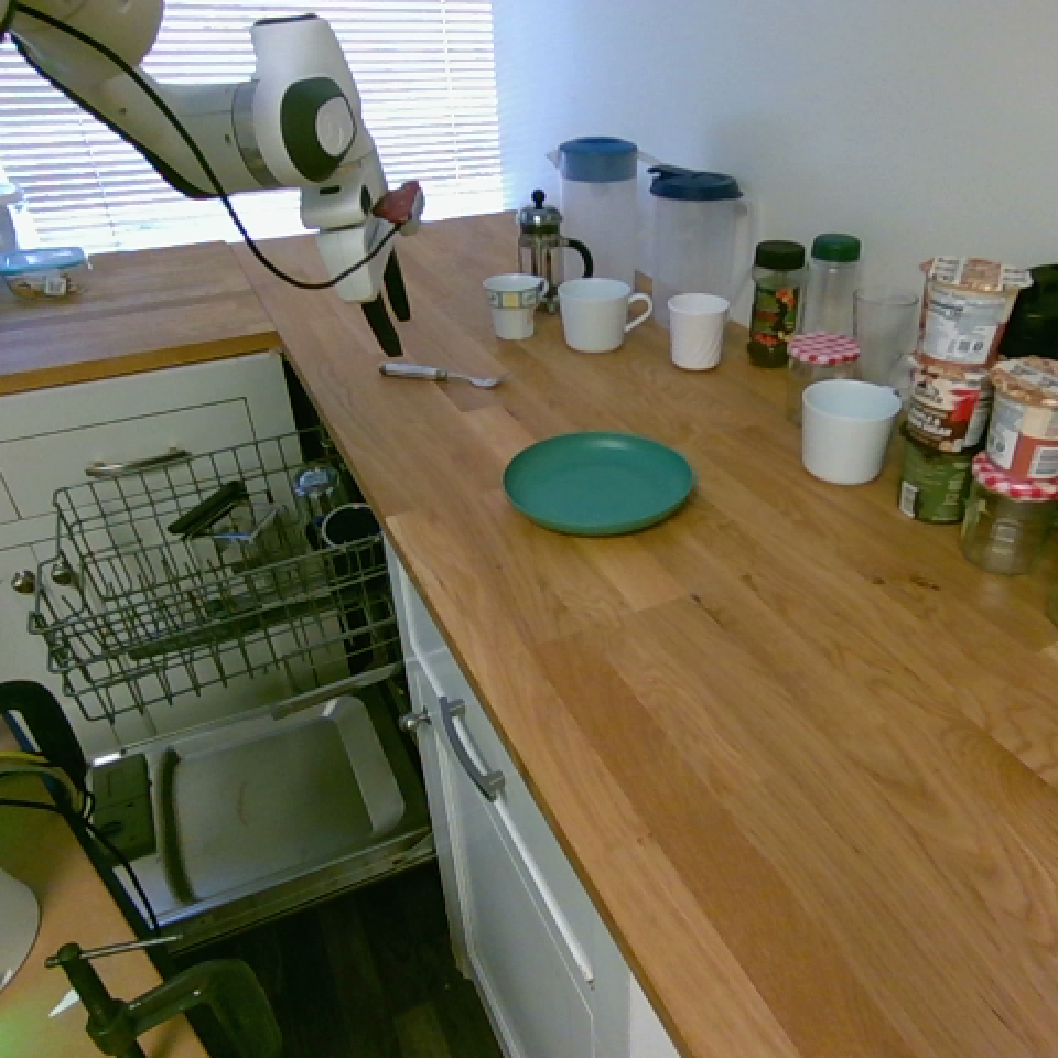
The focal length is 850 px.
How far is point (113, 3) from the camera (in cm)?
54.9
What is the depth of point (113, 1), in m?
0.55
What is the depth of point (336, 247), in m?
0.86
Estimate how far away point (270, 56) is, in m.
0.77
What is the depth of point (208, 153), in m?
0.77
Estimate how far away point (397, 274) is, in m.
1.02
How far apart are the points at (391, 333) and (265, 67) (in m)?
0.29
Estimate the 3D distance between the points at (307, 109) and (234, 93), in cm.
6.5
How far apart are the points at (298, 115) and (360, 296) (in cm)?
18.7
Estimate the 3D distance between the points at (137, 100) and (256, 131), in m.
0.09
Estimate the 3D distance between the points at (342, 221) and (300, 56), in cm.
14.5
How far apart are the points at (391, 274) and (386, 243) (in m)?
0.06
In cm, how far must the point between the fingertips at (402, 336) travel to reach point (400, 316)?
4.1
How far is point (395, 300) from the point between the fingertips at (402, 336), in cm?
4.8
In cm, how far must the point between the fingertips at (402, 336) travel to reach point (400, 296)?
5.1
